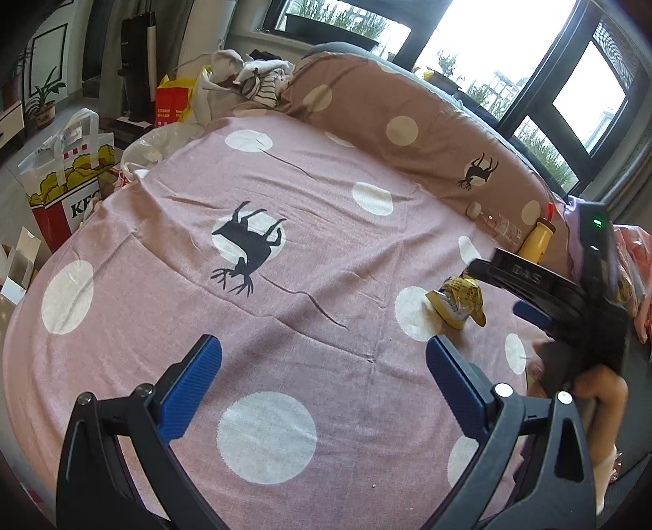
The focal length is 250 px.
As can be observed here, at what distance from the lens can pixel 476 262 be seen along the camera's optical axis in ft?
0.673

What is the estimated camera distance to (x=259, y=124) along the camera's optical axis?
1.204 ft

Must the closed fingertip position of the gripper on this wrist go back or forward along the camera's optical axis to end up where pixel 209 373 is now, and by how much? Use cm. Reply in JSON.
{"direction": "back", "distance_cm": 3.5}

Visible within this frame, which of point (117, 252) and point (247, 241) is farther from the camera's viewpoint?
point (247, 241)

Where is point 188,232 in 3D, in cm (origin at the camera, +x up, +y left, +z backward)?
(3.0, 12.2, -19.6)

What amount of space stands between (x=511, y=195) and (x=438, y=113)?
0.875ft

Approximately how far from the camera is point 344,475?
13.7 cm

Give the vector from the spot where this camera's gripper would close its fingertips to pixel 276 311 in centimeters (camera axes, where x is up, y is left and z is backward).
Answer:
(-0.2, 4.0, -6.8)

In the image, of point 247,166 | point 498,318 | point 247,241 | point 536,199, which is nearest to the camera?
point 247,241

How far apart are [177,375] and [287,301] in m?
0.135

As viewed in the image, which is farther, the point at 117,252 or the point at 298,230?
the point at 298,230

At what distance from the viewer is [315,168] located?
0.341 m

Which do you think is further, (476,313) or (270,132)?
(270,132)

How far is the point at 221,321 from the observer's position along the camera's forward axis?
175mm

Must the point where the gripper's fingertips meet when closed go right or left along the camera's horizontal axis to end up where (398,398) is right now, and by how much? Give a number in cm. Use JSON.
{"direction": "right", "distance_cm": 6.3}

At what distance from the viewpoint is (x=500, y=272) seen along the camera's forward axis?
15.2 cm

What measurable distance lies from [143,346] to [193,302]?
55 millimetres

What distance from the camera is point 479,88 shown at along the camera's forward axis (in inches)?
32.32

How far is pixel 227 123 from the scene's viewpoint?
0.335 metres

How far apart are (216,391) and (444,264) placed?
0.317m

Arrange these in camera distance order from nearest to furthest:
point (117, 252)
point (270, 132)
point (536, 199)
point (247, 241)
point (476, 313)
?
1. point (117, 252)
2. point (247, 241)
3. point (476, 313)
4. point (270, 132)
5. point (536, 199)

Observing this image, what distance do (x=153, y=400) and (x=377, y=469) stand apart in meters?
0.174

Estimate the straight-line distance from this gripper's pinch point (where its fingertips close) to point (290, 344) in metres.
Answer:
0.069

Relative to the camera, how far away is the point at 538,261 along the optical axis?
0.479 metres

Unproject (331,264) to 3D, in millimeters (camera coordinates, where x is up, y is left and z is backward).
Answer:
(2, -4, -250)

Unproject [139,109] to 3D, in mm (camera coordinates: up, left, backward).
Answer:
(761, 907, -768)

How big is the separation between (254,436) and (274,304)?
0.351 feet
